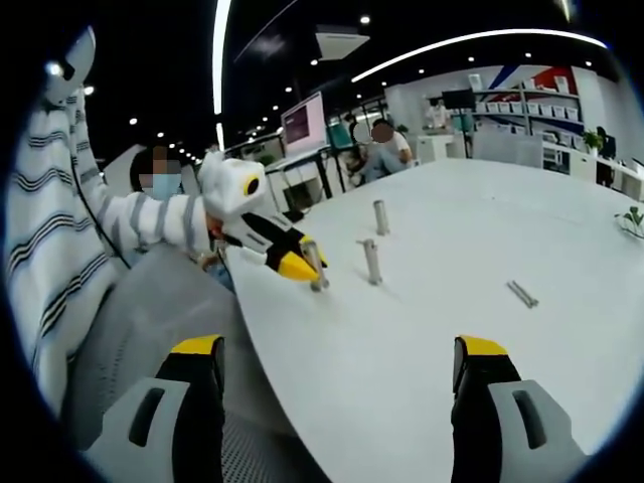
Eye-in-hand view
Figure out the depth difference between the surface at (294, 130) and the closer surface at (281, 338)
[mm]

676

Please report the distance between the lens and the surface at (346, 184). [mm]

2370

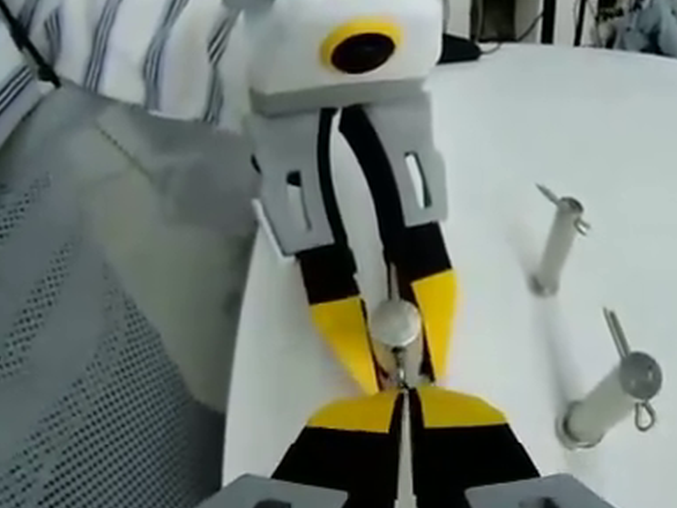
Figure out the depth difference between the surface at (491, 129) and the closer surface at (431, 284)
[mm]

164

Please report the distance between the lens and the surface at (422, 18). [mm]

99

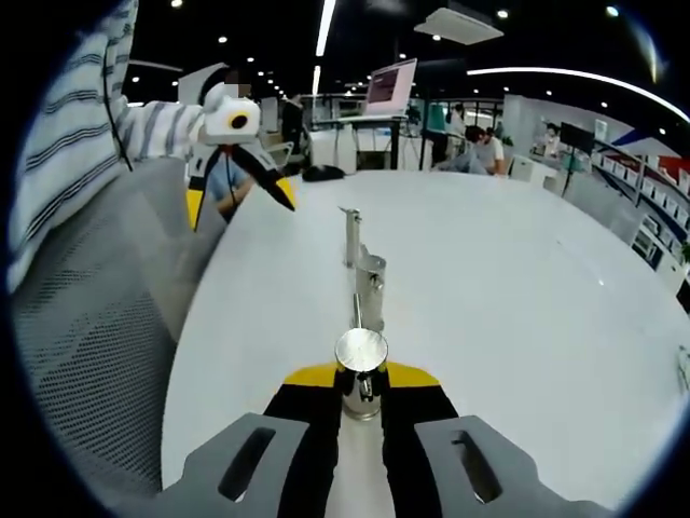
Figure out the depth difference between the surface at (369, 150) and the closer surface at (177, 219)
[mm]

1670

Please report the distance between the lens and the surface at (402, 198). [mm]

448

